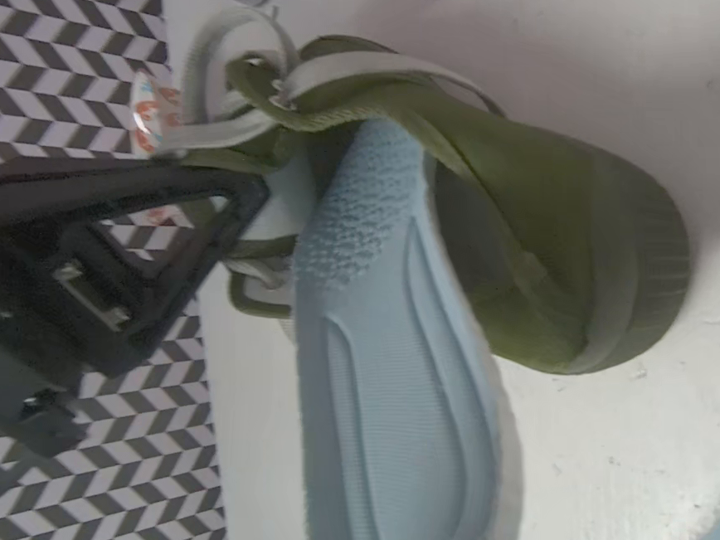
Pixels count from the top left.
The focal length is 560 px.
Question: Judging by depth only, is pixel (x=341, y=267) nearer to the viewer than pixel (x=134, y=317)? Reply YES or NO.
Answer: YES

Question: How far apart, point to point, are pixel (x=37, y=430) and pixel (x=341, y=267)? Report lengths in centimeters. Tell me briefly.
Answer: 11.9 centimeters or so.

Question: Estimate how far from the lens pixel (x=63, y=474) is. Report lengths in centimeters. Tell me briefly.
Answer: It's roughly 67.9 centimeters from the lens.

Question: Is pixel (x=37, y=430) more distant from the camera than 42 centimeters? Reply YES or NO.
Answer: NO

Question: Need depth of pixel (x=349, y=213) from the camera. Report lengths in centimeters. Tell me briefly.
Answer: Estimated at 19.8 centimeters.

